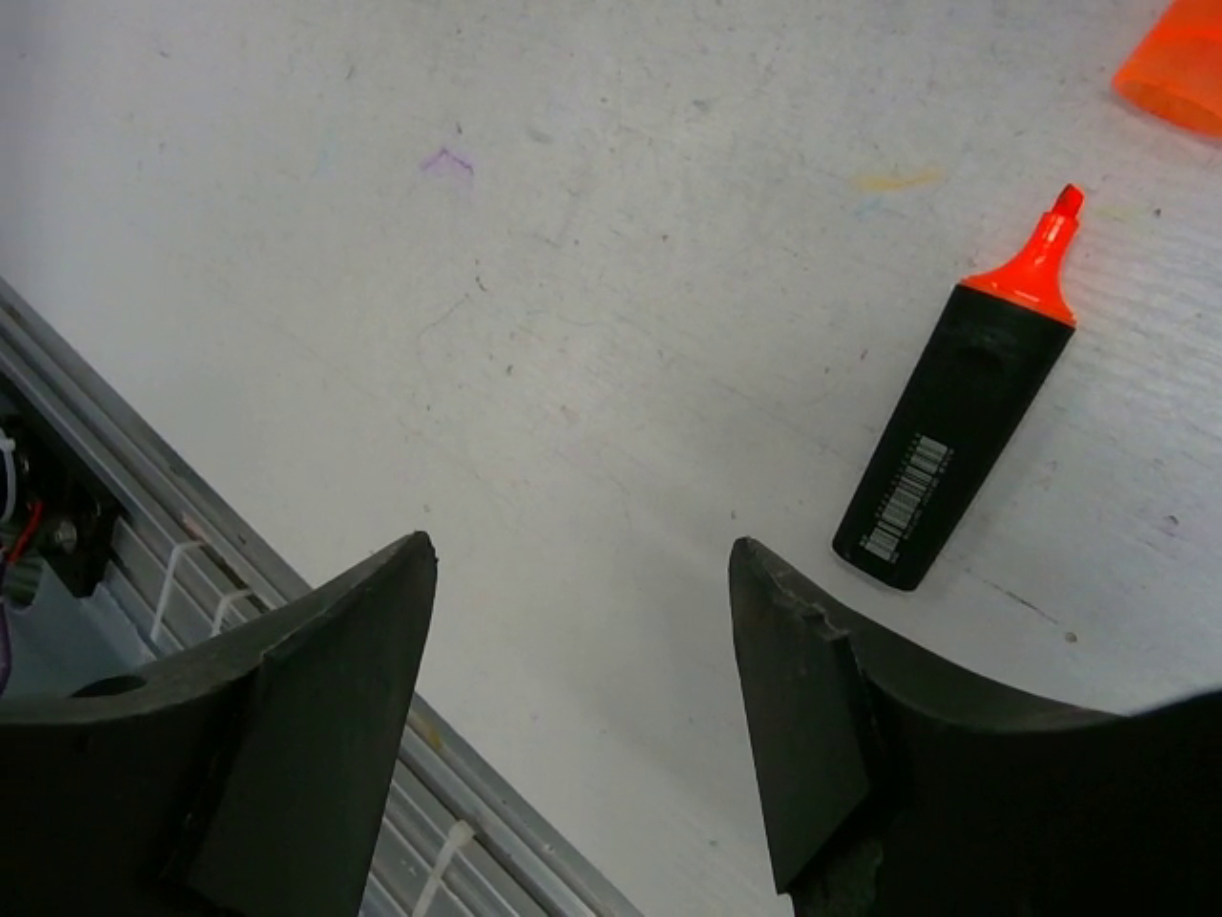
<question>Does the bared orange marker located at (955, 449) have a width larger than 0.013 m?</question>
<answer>Yes</answer>
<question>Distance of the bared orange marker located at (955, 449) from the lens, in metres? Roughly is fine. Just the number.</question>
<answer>0.18</answer>
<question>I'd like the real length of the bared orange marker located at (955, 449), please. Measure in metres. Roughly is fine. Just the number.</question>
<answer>0.10</answer>
